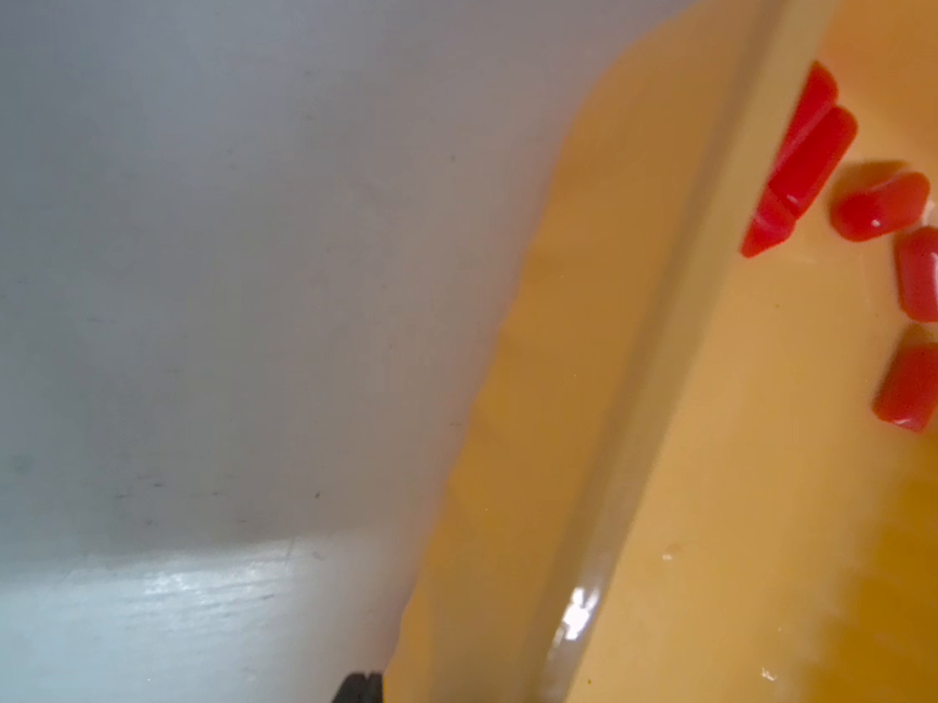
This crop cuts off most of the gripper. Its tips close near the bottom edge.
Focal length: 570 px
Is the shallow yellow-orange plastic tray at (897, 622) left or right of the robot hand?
From what I can see, right.

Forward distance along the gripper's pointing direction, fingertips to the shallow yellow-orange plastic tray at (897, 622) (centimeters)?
5.4 centimeters more.

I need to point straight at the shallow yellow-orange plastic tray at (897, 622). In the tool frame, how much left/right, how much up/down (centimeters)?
It's 13.0 centimeters to the right and 4.5 centimeters down.

